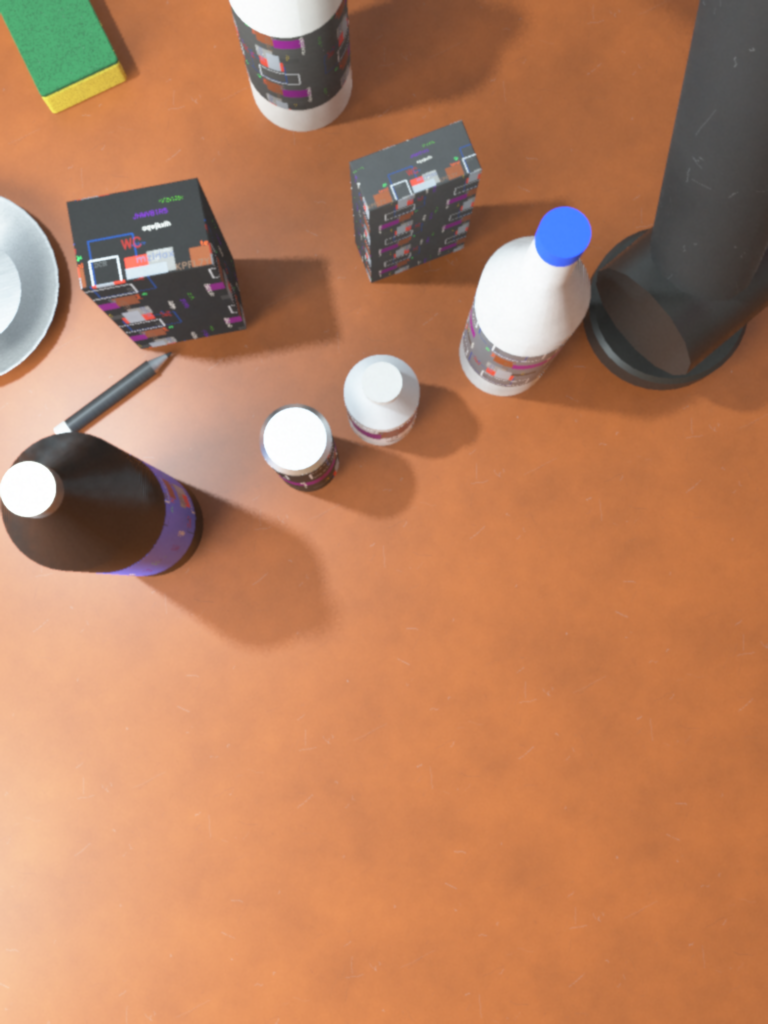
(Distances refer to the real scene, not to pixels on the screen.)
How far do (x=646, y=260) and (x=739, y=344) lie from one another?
0.532 feet

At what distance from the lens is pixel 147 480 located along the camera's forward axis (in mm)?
687

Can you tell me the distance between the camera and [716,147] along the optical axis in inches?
22.68

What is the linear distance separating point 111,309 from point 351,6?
374 millimetres

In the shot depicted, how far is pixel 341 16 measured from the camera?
77.5cm

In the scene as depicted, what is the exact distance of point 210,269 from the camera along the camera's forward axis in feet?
2.386

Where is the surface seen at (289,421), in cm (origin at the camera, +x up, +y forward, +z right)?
(6.6, 75.6, -6.9)

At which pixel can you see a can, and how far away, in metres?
[300,447], 0.754 metres

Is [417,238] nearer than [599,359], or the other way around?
[417,238]

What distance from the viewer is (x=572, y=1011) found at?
85.4 cm

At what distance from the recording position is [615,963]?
0.857 metres

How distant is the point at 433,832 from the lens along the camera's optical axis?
86.5 cm

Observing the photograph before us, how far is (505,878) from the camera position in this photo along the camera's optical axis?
86.2 cm

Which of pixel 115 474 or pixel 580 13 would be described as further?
pixel 580 13

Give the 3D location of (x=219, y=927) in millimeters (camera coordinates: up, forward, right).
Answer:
(-344, 859, -136)

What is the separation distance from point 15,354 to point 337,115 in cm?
34.6

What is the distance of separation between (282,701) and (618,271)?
1.435 feet

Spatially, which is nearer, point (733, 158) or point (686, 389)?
point (733, 158)
